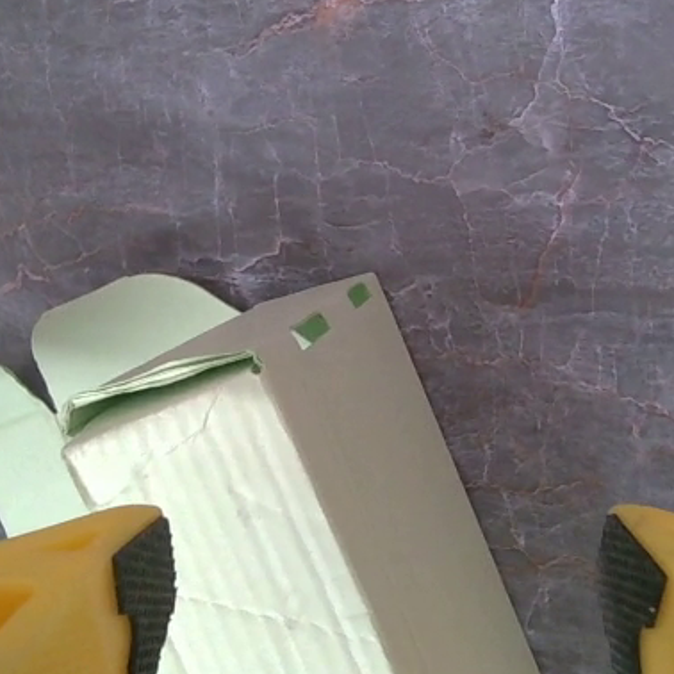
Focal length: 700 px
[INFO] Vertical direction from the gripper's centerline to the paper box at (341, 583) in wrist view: Down.
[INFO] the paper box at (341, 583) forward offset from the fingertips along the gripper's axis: 1.4 cm.
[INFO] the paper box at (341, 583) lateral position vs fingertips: Left 0.7 cm.
